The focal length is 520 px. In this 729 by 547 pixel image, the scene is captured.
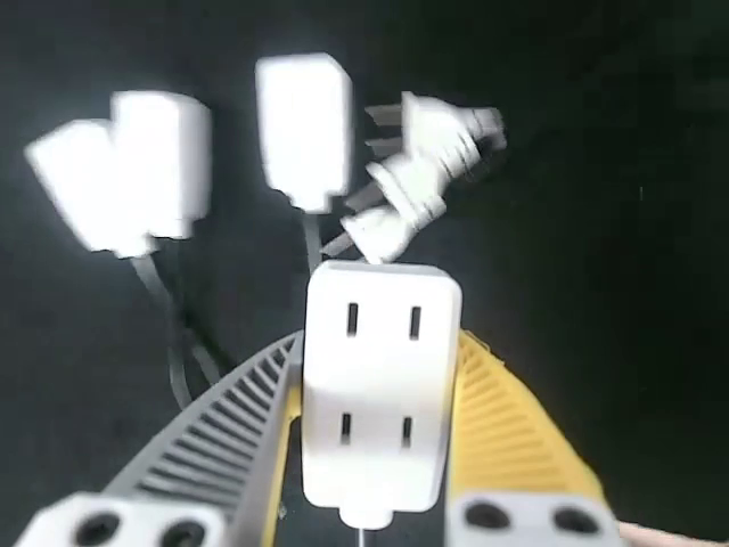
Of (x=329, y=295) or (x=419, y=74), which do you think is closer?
(x=329, y=295)

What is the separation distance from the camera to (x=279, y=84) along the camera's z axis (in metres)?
0.203

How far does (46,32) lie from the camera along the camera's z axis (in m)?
0.231

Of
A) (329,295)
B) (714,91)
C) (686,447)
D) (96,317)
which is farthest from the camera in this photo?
(96,317)

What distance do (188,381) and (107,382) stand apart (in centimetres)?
4.3

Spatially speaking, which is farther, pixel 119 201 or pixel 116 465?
pixel 116 465

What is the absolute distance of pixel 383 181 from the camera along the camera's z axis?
20.7 cm

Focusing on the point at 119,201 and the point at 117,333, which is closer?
the point at 119,201

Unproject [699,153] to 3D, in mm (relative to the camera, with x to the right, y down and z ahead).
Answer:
(138, -45, 205)

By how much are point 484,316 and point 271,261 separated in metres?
0.098

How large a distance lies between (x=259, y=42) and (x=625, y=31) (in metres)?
0.147

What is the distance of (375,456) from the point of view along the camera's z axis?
0.115m

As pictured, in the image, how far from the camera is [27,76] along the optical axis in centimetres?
23.6

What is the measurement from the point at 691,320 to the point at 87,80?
282 millimetres

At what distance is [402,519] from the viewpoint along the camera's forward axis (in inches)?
9.86

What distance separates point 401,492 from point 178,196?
0.148m

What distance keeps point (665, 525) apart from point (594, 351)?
0.298 feet

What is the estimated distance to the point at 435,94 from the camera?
0.704 ft

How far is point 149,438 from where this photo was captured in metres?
0.262

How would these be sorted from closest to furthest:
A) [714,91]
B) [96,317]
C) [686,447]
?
[714,91], [686,447], [96,317]

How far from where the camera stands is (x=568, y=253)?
0.219 metres

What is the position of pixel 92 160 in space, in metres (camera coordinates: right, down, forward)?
(-0.108, -0.045, 0.215)

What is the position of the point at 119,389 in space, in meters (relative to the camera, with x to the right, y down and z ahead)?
(-0.116, 0.060, 0.259)
